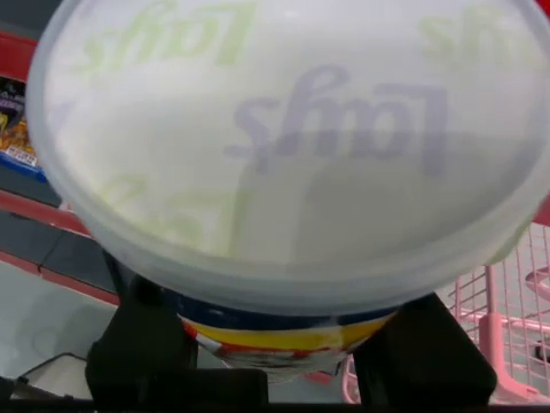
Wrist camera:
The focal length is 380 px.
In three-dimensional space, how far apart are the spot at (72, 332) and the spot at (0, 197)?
The distance is about 20.4 inches.
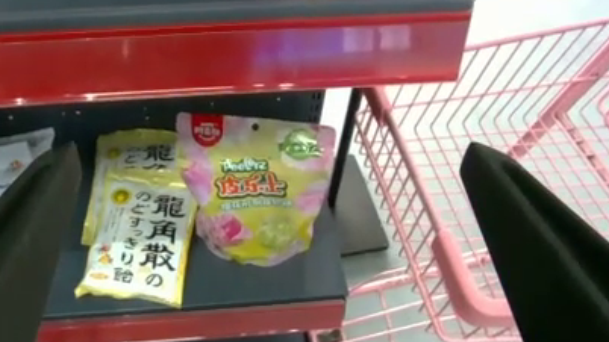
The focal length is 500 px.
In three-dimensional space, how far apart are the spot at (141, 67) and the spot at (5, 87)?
The distance is about 3.1 inches.
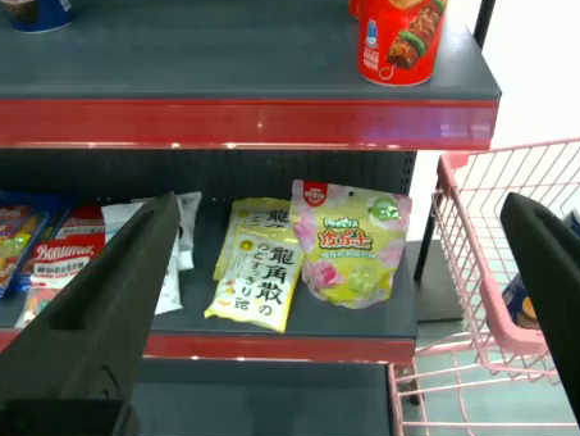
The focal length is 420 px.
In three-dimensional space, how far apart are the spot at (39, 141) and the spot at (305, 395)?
The distance is about 31.6 inches.
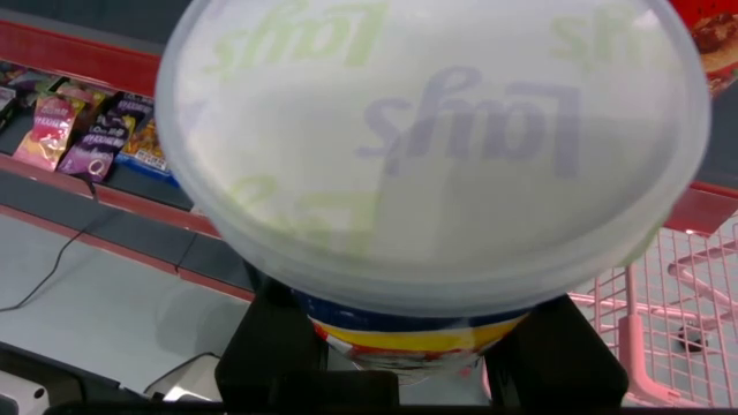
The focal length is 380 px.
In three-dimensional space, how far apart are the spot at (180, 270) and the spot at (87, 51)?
The distance is about 35.2 inches.
